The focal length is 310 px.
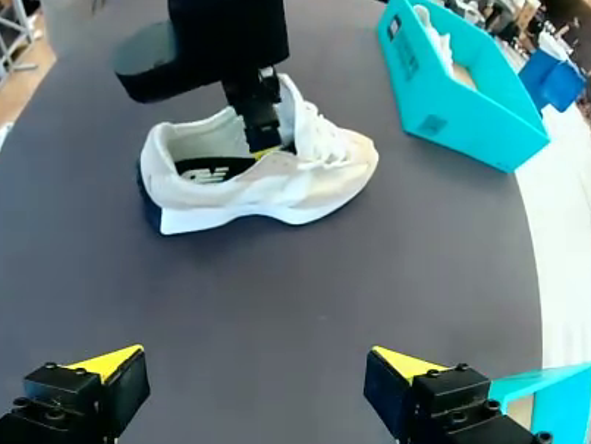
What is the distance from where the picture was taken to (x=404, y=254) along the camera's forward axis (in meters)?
0.401

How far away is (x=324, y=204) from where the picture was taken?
354mm

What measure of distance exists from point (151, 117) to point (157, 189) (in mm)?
178

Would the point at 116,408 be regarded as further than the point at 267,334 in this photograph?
No

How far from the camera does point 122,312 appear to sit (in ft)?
0.917

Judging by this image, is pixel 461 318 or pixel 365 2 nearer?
pixel 461 318

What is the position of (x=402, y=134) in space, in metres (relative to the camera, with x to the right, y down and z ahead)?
(0.187, -0.152, 0.497)

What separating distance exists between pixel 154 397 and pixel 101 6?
2.570 ft

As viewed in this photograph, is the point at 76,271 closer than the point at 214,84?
Yes

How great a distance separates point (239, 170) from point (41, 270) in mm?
265

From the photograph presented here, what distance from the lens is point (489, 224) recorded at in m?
0.479

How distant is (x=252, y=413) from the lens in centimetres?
27.6

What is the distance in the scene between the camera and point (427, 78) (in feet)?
1.424

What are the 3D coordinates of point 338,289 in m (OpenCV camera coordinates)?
(0.051, 0.079, 0.356)

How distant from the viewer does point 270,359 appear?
30.4 centimetres

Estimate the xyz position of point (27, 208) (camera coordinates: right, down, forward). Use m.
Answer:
(-0.340, -0.023, 0.285)

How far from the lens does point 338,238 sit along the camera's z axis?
382 mm

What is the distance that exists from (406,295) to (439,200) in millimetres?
177

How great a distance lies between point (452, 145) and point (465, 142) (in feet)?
0.090

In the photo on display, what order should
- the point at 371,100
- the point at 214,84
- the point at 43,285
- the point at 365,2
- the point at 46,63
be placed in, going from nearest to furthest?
the point at 43,285 → the point at 214,84 → the point at 371,100 → the point at 365,2 → the point at 46,63

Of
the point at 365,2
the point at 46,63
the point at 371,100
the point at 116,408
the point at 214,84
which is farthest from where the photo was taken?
the point at 46,63

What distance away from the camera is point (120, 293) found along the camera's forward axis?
28.6cm

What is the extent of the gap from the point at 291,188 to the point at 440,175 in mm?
307
